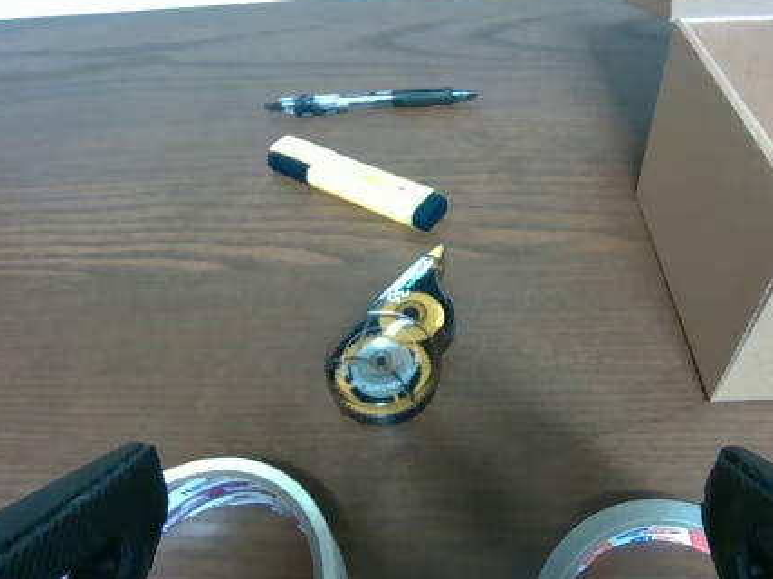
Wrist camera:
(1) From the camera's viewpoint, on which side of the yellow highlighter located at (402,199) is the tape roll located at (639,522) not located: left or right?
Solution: Left
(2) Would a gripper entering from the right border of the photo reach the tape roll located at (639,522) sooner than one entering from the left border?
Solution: Yes
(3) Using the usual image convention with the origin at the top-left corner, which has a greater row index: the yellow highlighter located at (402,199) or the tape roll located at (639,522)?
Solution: The tape roll
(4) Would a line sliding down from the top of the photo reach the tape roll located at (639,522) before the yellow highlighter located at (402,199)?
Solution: No
